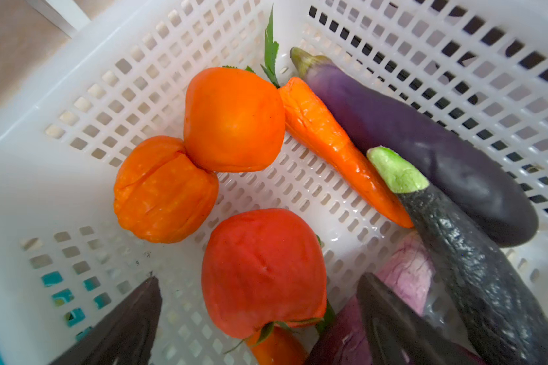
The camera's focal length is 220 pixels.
Would the NumPy slice img[:, img.shape[1] // 2:] include the part of the white basket seen at <35, 220>?
(A) yes
(B) no
Answer: (B) no
Would the white basket seen at <35, 220> mostly fit inside a crop of the image's right half?
(A) no
(B) yes
Answer: (A) no
